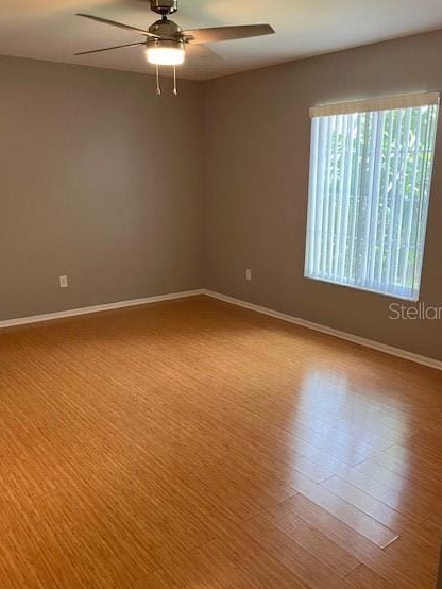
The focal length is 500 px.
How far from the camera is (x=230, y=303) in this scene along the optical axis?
581 centimetres

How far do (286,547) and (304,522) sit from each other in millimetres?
176

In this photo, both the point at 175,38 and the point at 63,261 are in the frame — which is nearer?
the point at 175,38

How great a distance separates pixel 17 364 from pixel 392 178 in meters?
3.28

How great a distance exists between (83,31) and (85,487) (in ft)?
10.1

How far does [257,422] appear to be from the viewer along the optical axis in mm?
3023

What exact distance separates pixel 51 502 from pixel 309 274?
10.6ft

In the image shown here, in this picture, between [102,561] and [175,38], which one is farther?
[175,38]

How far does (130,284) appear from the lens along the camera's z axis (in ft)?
18.6

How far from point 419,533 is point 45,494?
1.68 meters

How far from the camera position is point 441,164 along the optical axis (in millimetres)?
3617

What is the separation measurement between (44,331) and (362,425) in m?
3.15

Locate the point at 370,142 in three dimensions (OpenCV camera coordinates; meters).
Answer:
(1.21, -1.23, 4.07)

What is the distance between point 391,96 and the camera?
3860 mm

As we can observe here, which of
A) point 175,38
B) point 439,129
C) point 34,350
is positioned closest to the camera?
point 175,38

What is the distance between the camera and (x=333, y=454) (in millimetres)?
2672

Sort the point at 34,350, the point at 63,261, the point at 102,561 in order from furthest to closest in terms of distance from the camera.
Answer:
the point at 63,261, the point at 34,350, the point at 102,561

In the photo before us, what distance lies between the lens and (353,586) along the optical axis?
1796 millimetres

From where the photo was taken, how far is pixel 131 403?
3.28 meters

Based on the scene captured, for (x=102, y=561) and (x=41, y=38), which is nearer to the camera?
(x=102, y=561)

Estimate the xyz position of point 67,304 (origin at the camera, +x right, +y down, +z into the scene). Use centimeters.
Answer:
(-160, 11, 528)

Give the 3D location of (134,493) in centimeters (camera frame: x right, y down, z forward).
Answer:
(-41, 94, 234)

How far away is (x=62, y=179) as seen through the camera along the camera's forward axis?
501cm
